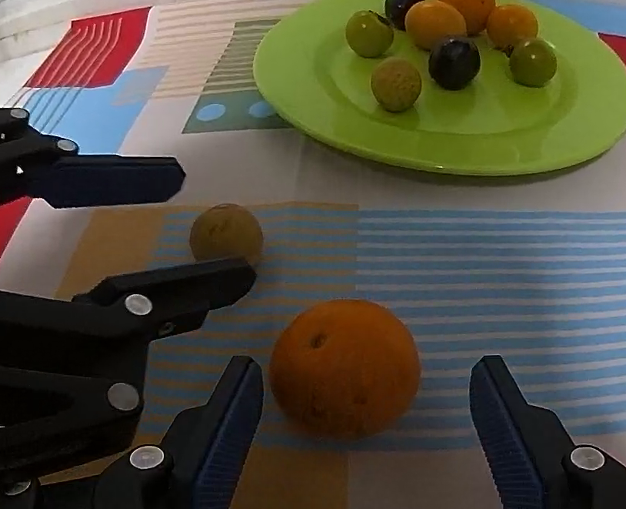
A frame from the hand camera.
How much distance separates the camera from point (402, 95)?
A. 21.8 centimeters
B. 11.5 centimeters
A. 21.8 centimeters
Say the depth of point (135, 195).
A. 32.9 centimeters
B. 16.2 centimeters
B. 16.2 centimeters
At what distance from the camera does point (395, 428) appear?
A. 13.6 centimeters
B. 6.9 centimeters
A. 13.6 centimeters
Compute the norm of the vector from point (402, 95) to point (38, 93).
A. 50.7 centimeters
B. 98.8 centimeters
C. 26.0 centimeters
C. 26.0 centimeters
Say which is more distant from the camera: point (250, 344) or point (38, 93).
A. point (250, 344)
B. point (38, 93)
B. point (38, 93)
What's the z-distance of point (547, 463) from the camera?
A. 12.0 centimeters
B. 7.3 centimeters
B. 7.3 centimeters
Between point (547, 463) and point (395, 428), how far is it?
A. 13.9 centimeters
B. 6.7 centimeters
B. 6.7 centimeters
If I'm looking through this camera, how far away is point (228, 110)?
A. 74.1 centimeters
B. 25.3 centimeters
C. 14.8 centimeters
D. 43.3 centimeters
B. 25.3 centimeters
